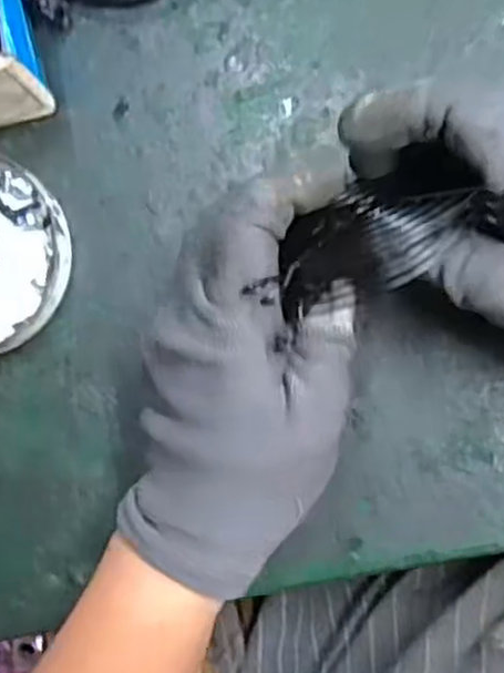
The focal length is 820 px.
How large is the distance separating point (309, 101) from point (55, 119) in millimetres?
110

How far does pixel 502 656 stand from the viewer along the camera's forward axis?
0.985ft

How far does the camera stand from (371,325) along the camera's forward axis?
332mm

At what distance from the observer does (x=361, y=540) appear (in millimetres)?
325

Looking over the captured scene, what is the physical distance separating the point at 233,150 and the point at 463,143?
0.376 feet

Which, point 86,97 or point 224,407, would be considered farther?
point 86,97

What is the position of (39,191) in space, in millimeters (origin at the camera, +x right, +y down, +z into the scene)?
(-89, -61, 350)

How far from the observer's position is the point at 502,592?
0.352m

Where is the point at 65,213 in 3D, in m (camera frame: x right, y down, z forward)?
(-0.079, -0.052, 0.352)

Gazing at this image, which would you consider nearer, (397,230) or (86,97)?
(397,230)

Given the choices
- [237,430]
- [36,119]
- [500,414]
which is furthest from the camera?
[36,119]

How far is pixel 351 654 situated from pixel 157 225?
0.690 feet

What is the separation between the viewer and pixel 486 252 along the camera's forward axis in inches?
10.46

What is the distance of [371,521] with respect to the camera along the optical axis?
0.325 m

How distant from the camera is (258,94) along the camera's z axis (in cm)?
34.5

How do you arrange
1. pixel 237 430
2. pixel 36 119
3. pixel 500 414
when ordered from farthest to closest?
pixel 36 119
pixel 500 414
pixel 237 430

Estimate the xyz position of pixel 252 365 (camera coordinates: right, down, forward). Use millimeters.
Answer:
(0, 9, 267)

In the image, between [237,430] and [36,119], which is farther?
[36,119]

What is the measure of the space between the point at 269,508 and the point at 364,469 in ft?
0.221

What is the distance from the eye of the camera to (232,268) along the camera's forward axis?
264 millimetres

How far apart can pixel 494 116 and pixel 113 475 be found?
20.2 centimetres

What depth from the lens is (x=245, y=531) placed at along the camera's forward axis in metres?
0.273

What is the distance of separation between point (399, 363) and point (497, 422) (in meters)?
0.045
